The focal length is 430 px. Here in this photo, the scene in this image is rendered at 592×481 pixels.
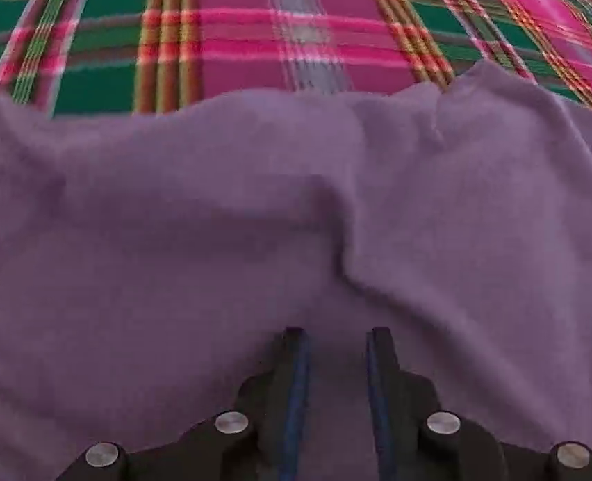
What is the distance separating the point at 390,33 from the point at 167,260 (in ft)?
0.643

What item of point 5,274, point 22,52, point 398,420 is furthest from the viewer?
point 22,52

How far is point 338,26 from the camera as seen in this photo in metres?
0.223

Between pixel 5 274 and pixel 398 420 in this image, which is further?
pixel 5 274

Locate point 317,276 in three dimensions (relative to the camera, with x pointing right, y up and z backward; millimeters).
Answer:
(6, -11, -129)

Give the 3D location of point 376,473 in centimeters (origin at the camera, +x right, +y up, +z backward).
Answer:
(2.2, -6.9, -11.1)

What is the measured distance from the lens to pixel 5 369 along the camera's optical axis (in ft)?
0.306

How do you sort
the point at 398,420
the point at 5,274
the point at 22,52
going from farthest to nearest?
the point at 22,52, the point at 5,274, the point at 398,420

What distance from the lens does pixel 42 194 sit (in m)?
0.114

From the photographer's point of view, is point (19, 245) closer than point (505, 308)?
Yes

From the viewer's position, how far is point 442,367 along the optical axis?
12.8cm

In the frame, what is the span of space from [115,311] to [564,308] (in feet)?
0.545

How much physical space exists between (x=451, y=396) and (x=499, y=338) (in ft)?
0.098

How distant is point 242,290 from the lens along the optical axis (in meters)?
0.123

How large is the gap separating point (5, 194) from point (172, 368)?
0.074 meters

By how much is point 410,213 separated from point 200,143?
2.99 inches

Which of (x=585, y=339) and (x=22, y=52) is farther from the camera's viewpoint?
(x=22, y=52)

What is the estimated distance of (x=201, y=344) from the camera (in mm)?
115

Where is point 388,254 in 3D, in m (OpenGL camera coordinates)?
(0.030, -0.005, -0.137)

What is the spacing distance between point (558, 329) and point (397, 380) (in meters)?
0.094

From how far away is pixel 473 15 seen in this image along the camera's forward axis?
273 mm

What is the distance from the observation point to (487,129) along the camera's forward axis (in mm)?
176

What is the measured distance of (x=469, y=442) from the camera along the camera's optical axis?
7.0cm
